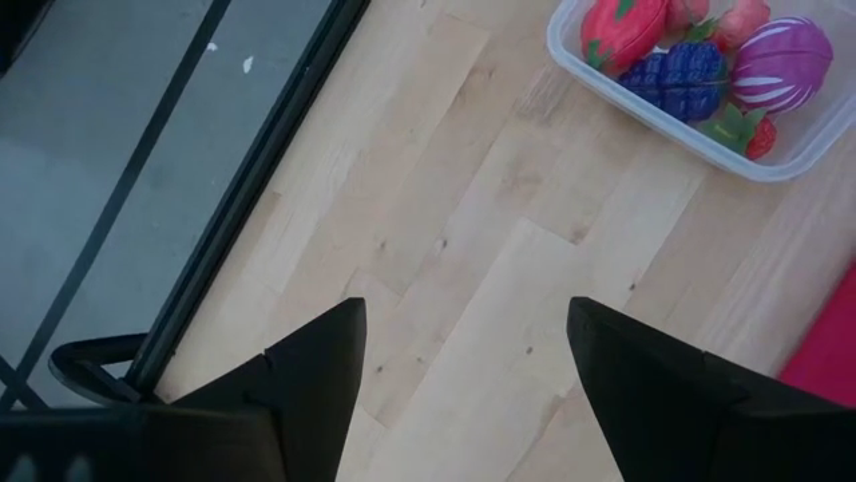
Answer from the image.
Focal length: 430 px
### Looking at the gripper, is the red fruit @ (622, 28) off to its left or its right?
With the gripper as reference, the red fruit @ (622, 28) sits to the right.

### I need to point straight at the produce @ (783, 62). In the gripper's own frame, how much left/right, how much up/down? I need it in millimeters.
Aligning the claw with the produce @ (783, 62) in the end effector's frame takes 192 millimeters right and 70 millimeters up.

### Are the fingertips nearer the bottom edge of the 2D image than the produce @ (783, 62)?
Yes.

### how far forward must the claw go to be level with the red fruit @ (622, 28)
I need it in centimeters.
Measured along the approach axis, the fingertips are short of the red fruit @ (622, 28) by 20.6 centimeters.

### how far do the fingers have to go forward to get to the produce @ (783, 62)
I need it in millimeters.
The axial distance from the jaws to the produce @ (783, 62) is 173 millimeters.

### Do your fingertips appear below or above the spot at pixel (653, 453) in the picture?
In the picture, the fingertips are above the spot at pixel (653, 453).

